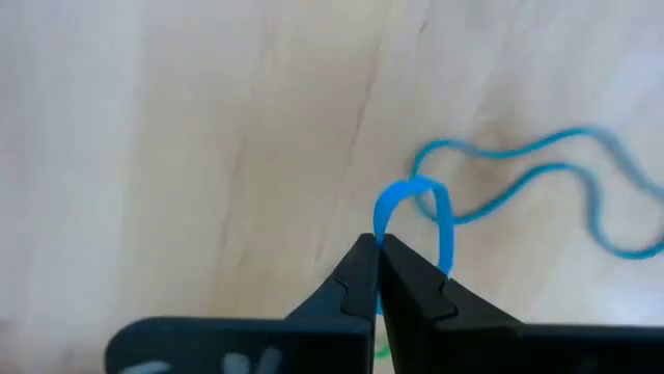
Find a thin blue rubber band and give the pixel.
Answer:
(416, 208)

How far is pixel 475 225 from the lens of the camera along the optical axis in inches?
6.27

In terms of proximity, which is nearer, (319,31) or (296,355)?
(296,355)

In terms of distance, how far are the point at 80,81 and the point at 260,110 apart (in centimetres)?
7.4

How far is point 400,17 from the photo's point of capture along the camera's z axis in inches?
5.20

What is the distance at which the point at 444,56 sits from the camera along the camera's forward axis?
5.39 inches

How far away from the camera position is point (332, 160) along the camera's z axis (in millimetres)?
148

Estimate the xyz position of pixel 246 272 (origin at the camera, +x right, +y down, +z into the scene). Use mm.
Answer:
(-43, 40, 164)

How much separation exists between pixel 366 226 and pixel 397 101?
58 mm

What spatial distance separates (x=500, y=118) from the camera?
0.145 m

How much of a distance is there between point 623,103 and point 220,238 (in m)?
0.190

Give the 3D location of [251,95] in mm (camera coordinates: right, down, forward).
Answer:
(-35, -40, 139)

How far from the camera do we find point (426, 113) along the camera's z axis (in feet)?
0.471

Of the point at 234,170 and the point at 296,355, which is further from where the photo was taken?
the point at 234,170

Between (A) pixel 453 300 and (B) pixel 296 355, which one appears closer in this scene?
(B) pixel 296 355

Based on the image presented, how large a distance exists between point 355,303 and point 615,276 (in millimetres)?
178

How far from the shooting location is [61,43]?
0.431 ft

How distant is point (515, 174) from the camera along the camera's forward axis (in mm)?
152
